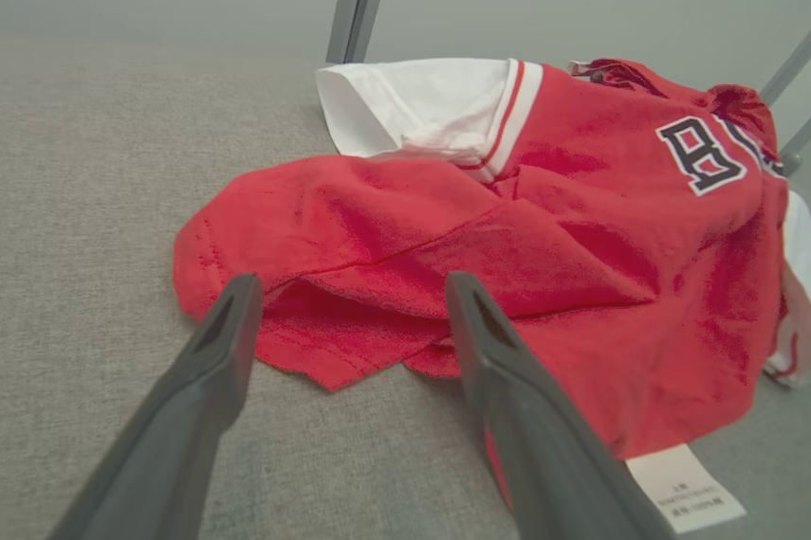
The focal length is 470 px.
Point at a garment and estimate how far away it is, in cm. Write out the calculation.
Position in the image: (588, 189)
Endpoints: (241, 176), (780, 293)
Span in the image = √((780 - 241)² + (293 - 176)²) = 552 px
Physical span ≈ 22.9 cm
Depth = focal length × physical span / span in the image = 470 × 22.9 / 552 = 19.5 cm
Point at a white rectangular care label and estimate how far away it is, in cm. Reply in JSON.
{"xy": [693, 501], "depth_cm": 15.4}
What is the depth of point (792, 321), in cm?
21.4
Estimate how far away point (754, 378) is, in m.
0.181
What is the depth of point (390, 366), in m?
0.178
